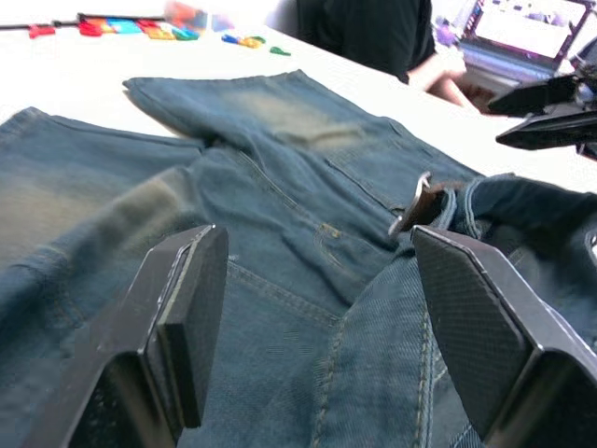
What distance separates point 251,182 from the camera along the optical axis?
1.006 ft

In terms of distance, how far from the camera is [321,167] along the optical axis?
1.161ft

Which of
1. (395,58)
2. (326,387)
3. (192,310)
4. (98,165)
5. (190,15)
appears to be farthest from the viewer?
(395,58)

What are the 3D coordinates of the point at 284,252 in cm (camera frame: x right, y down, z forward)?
(-1.0, 2.0, 25.5)

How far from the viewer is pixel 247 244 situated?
255 millimetres

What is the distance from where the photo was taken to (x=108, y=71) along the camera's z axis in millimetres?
460

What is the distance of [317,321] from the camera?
0.710 feet

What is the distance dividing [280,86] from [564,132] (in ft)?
1.19

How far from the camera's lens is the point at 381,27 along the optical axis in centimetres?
84.7

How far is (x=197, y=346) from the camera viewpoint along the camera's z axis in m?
0.06

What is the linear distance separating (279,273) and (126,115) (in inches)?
10.33

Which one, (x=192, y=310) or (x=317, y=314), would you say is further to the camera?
(x=317, y=314)

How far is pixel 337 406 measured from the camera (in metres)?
0.16

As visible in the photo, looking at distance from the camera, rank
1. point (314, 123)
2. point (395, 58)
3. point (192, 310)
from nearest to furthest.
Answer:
1. point (192, 310)
2. point (314, 123)
3. point (395, 58)

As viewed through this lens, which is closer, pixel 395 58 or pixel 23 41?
pixel 23 41

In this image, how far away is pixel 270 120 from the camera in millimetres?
425

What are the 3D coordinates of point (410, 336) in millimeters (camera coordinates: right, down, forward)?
(47, 46, 151)

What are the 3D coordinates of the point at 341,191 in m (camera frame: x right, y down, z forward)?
(0.039, -0.028, 0.329)

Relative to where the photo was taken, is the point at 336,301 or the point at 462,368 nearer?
the point at 462,368

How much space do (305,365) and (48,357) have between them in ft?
0.41

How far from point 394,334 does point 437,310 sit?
8.2 centimetres

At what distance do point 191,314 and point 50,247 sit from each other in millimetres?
199

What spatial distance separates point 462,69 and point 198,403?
42.93 inches
